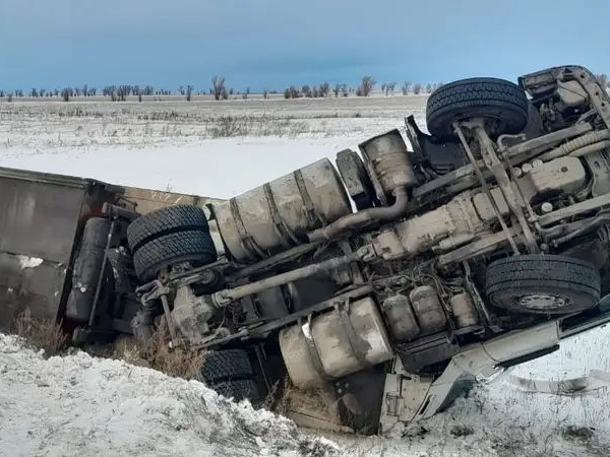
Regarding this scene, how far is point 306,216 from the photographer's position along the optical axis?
540 cm

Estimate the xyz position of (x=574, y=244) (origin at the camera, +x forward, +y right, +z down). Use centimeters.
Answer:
(485, 196, 11)

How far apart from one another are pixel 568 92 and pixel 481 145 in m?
0.81

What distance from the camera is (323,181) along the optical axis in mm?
5346

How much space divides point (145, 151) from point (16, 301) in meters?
12.2

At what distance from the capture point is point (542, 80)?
205 inches

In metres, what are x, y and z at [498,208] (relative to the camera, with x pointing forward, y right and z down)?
(4.89, 1.41, -0.14)

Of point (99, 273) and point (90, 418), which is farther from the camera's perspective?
point (99, 273)

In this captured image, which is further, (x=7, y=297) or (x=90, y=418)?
(x=7, y=297)

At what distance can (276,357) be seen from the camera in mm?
5856

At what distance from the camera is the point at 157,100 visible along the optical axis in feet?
196

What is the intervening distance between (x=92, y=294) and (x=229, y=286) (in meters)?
1.22

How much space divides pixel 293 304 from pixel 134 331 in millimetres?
1363

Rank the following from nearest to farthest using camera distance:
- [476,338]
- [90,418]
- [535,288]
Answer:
1. [90,418]
2. [535,288]
3. [476,338]

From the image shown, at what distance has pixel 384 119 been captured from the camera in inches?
1086

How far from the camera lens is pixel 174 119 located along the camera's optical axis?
100ft

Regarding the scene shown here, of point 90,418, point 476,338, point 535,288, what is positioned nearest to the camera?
point 90,418

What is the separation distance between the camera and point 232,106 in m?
44.4

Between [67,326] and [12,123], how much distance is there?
83.8 feet

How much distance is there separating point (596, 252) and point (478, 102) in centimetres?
137

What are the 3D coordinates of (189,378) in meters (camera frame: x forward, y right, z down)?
(5.05, -0.86, 1.12)

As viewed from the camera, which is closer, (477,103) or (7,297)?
(477,103)

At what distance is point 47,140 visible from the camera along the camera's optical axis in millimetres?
21140
